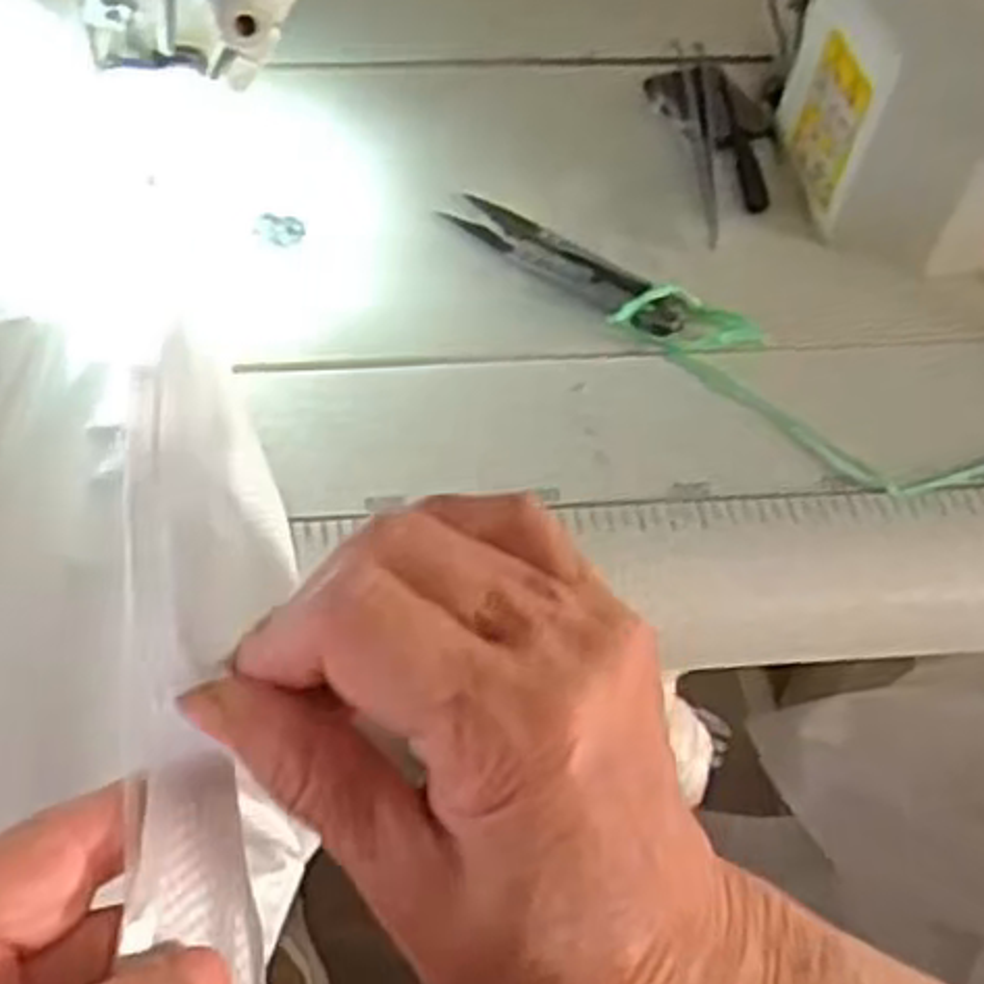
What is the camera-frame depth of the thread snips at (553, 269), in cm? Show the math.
Opposite edges: (438, 212), (674, 335)
True size parallel to the image plane ≈ 9.7 cm
Size in pixels = √((674 - 438)² + (335 - 212)²) = 266 px
Focal length ≈ 1330 px
Distance = focal length · true size / size in pixels = 1330 · 9.7 / 266 = 48.5 cm
